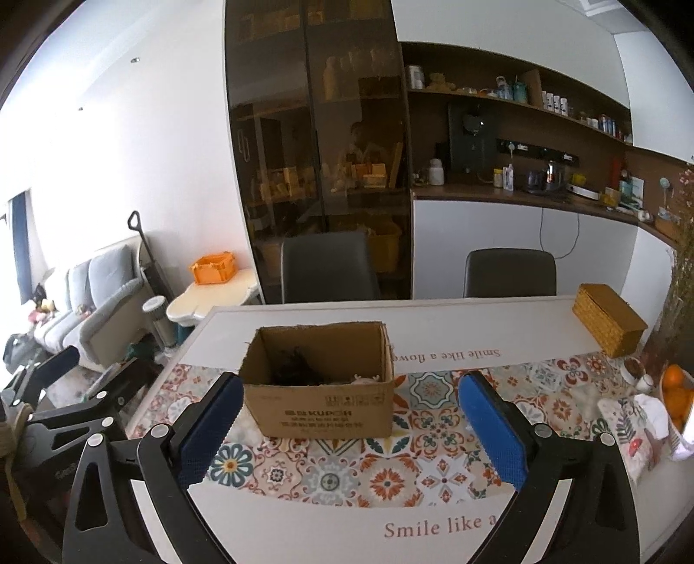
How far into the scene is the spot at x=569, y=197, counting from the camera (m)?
1.06
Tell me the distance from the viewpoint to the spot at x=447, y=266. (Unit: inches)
47
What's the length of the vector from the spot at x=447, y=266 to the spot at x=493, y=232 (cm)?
28
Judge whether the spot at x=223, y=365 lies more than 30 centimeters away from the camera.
yes
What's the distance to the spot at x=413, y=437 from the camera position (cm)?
41
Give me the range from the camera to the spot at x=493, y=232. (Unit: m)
1.07
